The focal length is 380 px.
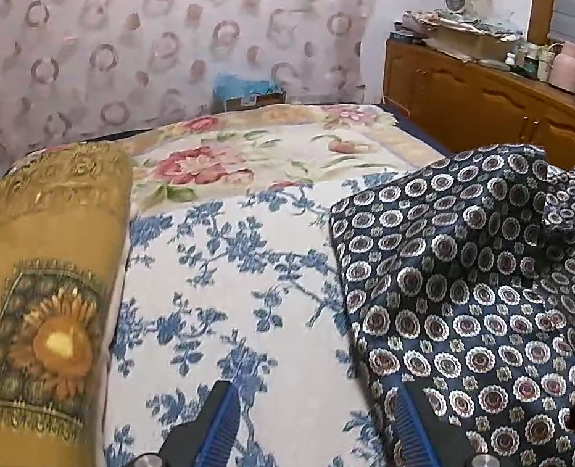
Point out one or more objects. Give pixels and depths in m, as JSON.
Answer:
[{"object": "pillow", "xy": [15, 316], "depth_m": 0.150}, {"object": "sheet", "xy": [262, 316], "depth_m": 0.228}]

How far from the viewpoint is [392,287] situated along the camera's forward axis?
8.10 inches

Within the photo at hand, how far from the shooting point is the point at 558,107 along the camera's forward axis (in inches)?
44.27

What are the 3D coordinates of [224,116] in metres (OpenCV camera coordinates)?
(-0.235, -0.437, 1.349)

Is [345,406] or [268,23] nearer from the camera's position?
[345,406]

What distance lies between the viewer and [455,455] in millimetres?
69

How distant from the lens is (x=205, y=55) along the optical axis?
5.952 ft

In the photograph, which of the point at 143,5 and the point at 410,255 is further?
the point at 143,5

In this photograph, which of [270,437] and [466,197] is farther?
[466,197]

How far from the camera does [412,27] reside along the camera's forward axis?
6.005ft

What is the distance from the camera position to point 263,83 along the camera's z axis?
1.924 meters

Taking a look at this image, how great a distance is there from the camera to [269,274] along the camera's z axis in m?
0.259

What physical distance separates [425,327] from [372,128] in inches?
47.87

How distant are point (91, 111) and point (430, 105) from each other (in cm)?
177.2

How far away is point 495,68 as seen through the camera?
145.5cm

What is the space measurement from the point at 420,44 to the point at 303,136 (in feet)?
3.915

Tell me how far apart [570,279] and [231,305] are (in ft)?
0.852

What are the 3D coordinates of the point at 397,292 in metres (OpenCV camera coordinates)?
(0.061, 0.032, 0.204)
